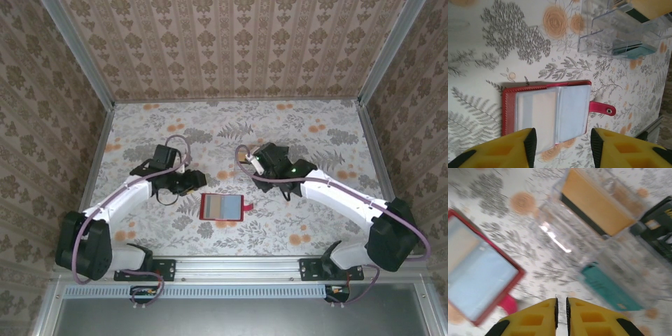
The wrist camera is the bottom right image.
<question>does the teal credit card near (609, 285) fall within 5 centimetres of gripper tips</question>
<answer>No</answer>
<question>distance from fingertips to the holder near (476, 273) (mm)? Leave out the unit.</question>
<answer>169</answer>
